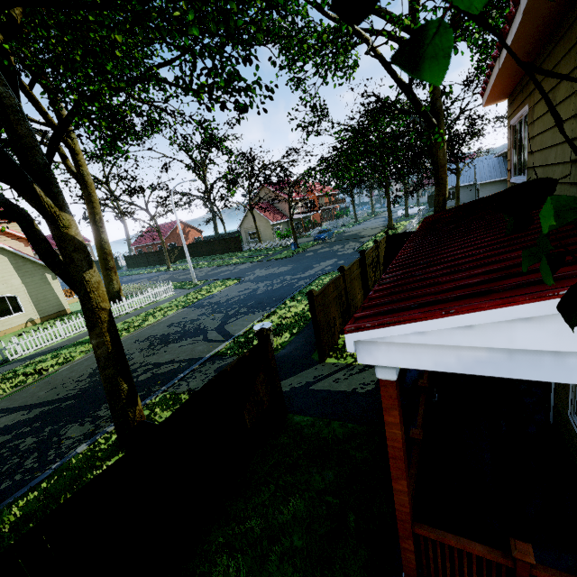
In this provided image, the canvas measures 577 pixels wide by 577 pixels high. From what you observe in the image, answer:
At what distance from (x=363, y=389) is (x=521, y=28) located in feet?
22.1

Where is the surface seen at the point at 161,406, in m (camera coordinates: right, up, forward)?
(-3.64, -3.38, 8.29)

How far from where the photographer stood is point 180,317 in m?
16.8

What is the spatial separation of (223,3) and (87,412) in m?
10.9

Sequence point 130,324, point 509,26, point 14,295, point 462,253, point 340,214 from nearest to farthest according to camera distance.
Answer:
point 462,253
point 509,26
point 130,324
point 14,295
point 340,214

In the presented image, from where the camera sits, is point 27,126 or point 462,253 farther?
point 27,126

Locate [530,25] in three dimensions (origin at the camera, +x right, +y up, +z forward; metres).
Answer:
(3.04, 3.31, 3.63)

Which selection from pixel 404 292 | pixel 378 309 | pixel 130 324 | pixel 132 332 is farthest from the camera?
pixel 130 324

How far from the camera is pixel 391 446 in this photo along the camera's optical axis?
2578mm

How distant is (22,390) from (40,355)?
3973 mm

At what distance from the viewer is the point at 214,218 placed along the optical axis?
196ft

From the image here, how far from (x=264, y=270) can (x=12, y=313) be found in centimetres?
1859

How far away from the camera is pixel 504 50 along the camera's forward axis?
4.49 meters

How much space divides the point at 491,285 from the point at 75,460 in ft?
30.1

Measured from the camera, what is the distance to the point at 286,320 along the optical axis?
41.2 ft

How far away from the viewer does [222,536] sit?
4398mm

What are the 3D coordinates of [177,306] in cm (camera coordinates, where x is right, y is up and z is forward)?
(-752, -119, 1948)

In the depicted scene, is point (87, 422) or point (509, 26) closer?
point (509, 26)

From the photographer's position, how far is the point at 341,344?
9.55 m

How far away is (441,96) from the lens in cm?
697

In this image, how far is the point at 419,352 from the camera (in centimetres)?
208

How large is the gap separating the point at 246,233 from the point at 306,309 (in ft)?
116

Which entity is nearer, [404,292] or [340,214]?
[404,292]
